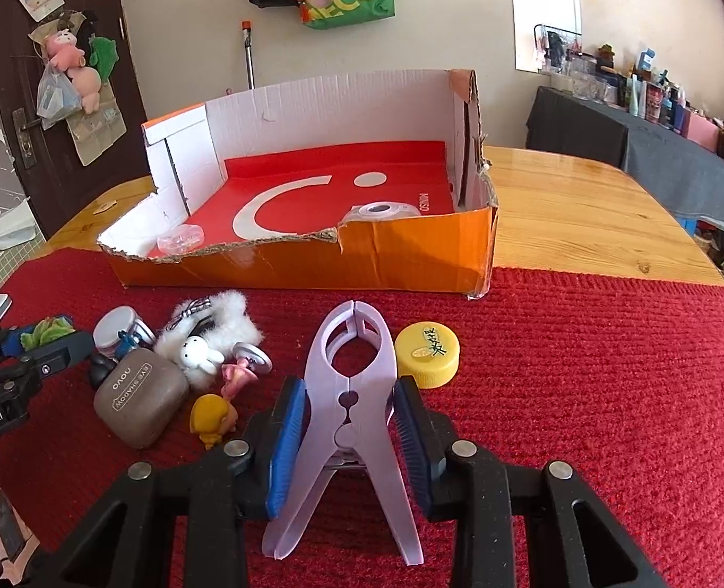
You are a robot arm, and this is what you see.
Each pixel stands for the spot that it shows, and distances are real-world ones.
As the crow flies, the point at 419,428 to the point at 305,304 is 11.4cm.
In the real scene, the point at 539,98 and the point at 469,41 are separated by 33.8cm, point to point.
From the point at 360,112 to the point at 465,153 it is 13.3cm.
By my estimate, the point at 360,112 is 30.2cm from the camera.
